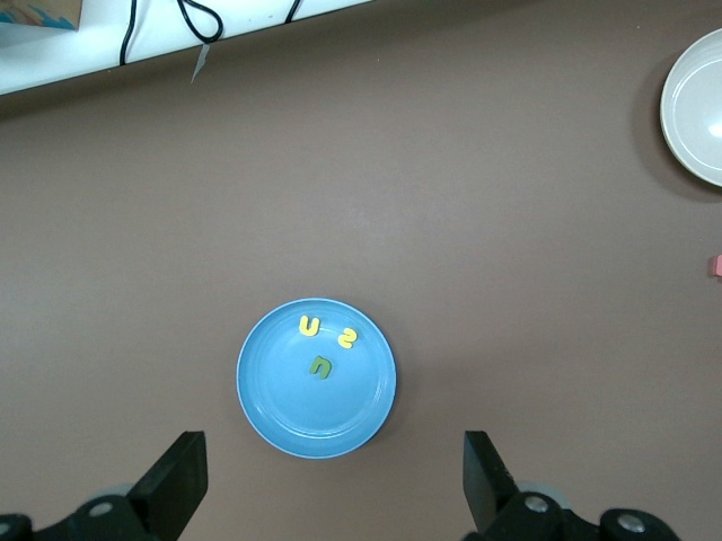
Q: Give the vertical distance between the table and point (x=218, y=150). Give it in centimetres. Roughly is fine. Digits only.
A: 0
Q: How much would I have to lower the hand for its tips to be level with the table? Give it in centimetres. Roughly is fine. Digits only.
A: 39
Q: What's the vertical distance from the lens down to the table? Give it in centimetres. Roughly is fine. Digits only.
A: 56
